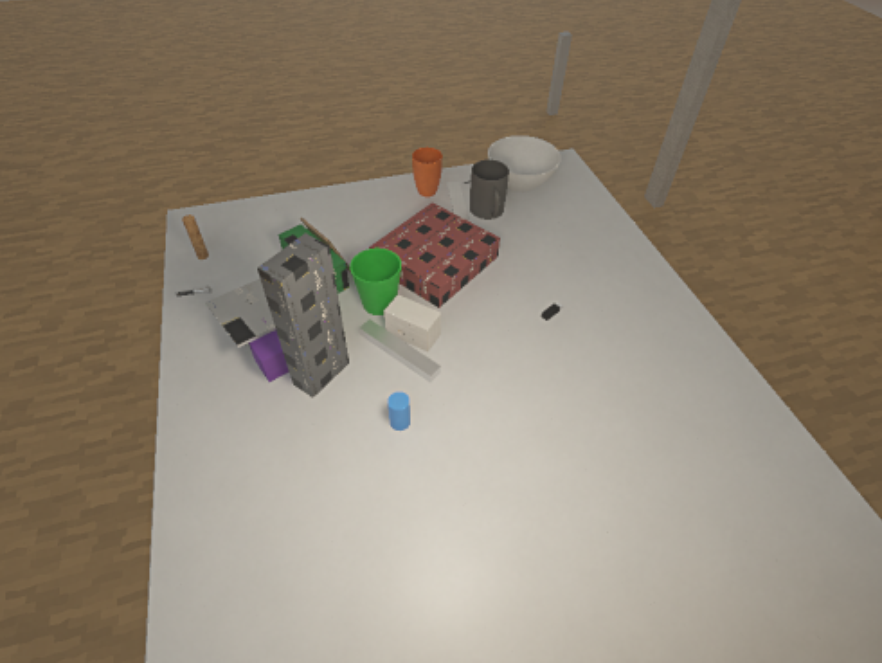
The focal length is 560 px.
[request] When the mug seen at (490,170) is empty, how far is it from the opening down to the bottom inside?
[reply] 3 inches
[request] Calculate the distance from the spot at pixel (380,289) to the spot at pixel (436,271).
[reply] 4 inches
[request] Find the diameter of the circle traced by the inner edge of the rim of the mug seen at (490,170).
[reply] 3 inches
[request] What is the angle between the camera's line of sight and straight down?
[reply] 41 degrees
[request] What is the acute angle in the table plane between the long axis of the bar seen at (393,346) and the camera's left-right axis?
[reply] 39 degrees
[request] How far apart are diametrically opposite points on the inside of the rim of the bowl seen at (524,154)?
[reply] 6 inches
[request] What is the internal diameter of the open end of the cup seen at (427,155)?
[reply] 2 inches
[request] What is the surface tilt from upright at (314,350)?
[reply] 0 degrees
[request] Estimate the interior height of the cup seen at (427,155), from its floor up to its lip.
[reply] 3 inches
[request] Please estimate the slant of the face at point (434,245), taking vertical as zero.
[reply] 90 degrees
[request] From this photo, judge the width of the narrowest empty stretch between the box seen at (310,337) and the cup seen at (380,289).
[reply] 3 inches
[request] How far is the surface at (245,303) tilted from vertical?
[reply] 72 degrees
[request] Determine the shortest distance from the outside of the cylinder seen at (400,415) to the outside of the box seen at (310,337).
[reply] 4 inches
